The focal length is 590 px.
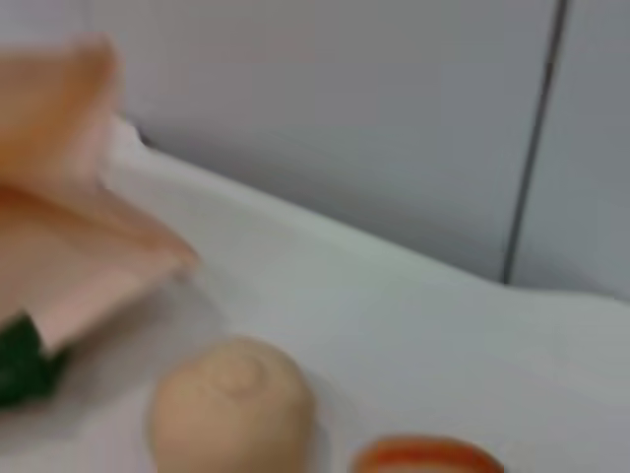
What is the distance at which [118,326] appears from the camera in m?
0.358

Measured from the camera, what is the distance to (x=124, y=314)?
1.201 ft

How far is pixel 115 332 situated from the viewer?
35.5 centimetres
